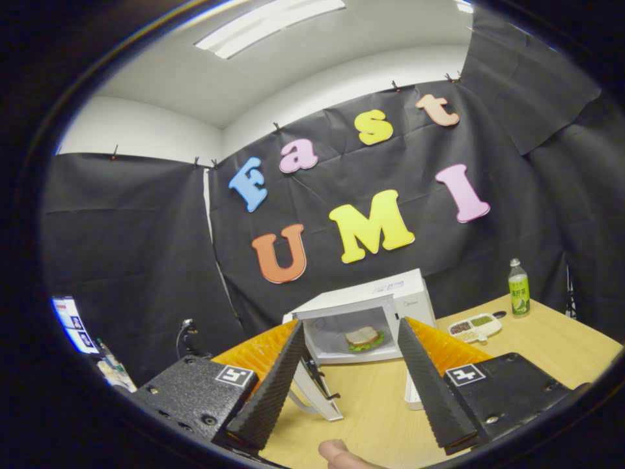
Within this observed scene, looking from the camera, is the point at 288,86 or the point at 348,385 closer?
the point at 348,385

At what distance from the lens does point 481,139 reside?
2.240 feet

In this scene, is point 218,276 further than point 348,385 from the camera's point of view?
Yes

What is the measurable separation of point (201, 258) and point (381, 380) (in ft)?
3.717

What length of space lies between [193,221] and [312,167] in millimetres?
816

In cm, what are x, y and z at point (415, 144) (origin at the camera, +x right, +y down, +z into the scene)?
(49.0, -51.2, 85.8)

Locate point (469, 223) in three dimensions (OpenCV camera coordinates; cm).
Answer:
(66.8, -5.8, 72.0)

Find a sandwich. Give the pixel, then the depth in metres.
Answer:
(364,337), 0.585 metres

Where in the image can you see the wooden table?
(531, 352)

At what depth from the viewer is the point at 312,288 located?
1029 millimetres

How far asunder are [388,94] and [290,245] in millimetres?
1153

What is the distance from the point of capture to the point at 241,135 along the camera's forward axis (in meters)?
1.815

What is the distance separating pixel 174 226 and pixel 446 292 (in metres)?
1.565

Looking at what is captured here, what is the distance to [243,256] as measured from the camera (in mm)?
1118

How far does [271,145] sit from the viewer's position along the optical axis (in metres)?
1.190

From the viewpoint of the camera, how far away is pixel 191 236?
3.756ft

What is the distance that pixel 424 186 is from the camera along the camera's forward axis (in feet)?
2.743

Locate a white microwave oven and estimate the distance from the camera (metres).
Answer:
(411, 300), 0.444 metres

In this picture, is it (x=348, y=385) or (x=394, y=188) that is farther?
(x=394, y=188)

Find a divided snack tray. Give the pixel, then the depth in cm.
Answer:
(476, 326), 45.5 cm

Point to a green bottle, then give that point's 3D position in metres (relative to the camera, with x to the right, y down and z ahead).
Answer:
[517,286], at (0.564, 0.168, 0.354)

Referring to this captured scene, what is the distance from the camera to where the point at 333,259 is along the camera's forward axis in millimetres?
1004
